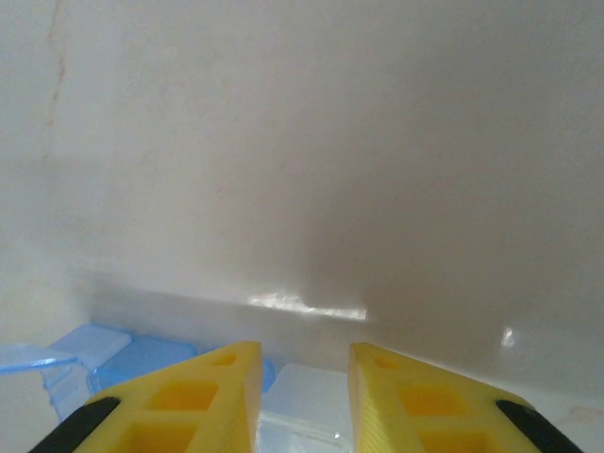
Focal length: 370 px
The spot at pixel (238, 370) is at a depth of 7.4 cm.
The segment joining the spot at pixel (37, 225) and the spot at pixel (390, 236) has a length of 12.8 cm.
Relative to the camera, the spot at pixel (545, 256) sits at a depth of 7.6 cm.
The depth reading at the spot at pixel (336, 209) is 9.0 cm.
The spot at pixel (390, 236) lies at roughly 8.7 cm from the camera.
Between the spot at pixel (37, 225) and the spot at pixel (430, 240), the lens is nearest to the spot at pixel (430, 240).
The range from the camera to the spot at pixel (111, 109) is 10.5 cm.
